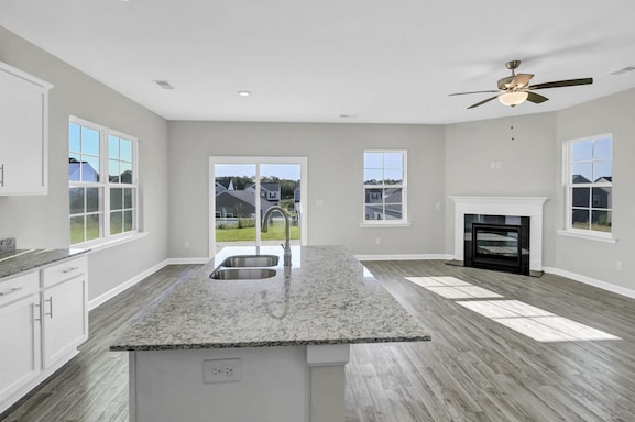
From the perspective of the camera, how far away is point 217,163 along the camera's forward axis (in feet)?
22.3

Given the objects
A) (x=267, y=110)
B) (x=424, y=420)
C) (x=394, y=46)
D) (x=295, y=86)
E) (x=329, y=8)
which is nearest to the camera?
(x=424, y=420)

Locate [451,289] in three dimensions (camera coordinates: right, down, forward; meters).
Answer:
(1.86, 1.09, 5.02)

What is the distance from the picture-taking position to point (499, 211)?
6306 mm

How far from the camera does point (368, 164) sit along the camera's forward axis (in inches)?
279

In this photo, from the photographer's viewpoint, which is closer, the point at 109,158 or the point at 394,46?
the point at 394,46

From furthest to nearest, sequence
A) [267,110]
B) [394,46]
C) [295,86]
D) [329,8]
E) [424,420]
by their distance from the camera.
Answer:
[267,110], [295,86], [394,46], [329,8], [424,420]

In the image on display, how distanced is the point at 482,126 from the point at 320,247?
4999mm

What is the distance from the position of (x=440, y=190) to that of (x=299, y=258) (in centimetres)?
530

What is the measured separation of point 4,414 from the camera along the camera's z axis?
226cm

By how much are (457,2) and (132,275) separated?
515 cm

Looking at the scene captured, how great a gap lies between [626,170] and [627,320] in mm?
2046

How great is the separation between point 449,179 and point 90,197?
231 inches

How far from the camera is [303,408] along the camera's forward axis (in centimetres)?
130

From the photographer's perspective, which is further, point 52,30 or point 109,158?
point 109,158

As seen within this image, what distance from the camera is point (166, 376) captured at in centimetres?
128

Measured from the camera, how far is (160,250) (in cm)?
640

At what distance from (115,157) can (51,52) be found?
1.69 meters

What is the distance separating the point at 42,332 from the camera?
8.12 ft

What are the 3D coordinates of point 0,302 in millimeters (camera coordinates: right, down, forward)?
(-1799, 522, 2130)

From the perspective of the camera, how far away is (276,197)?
6916 millimetres

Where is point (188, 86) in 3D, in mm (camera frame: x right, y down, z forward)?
(-1586, -1542, 4558)

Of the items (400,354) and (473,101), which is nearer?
(400,354)
